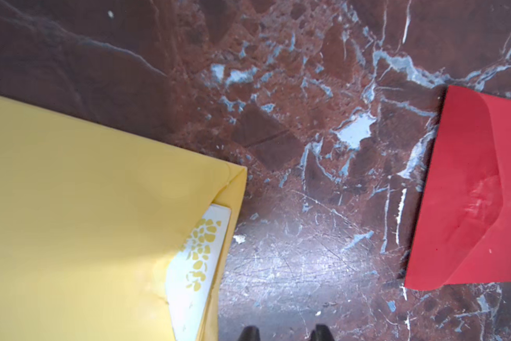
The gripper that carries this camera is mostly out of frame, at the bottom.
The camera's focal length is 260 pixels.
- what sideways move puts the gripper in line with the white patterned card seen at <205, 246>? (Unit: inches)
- Left: 1.4 inches.
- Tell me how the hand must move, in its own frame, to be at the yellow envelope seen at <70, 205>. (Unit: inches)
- Left: 3.5 inches / up: 1.3 inches / forward: 1.3 inches.
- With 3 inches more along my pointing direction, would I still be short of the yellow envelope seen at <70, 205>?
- No.
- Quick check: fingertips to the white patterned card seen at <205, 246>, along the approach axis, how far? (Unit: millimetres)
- ~30 millimetres.
